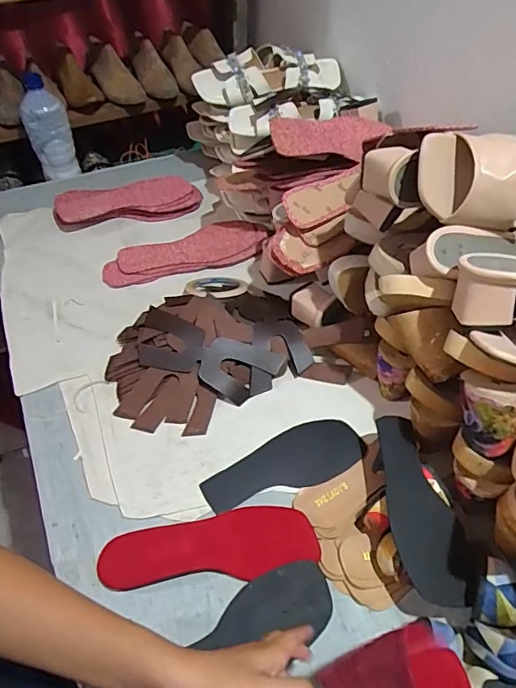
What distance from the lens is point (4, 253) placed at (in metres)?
0.875

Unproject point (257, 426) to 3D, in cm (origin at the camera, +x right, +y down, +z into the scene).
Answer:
(-0.1, 11.1, 65.4)

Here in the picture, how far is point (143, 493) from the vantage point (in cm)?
59.4

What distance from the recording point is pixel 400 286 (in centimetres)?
52.9

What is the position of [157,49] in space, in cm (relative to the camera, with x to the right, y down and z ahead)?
(-26.1, -76.6, 127.3)

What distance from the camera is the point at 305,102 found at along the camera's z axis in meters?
0.861

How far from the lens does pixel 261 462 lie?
0.625m

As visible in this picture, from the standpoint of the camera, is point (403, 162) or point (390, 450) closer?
point (403, 162)

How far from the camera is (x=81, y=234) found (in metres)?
0.920

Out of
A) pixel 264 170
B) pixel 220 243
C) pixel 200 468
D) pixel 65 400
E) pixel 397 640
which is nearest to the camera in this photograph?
pixel 397 640

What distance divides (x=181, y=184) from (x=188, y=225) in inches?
3.34

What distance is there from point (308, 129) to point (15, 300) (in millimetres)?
534

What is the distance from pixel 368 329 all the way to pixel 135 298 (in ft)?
1.262

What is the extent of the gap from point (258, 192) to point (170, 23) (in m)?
0.849

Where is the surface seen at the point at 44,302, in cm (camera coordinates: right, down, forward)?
(-34.7, -6.7, 79.4)

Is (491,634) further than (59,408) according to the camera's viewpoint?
No

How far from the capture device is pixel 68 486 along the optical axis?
607mm

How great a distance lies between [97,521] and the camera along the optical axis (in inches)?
22.57

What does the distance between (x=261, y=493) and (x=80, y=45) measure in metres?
1.252

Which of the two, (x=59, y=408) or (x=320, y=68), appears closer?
(x=59, y=408)

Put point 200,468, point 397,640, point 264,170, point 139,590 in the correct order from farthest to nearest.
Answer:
point 264,170 > point 200,468 > point 139,590 > point 397,640

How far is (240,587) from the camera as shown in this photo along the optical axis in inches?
21.03

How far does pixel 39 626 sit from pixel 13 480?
123.8 centimetres
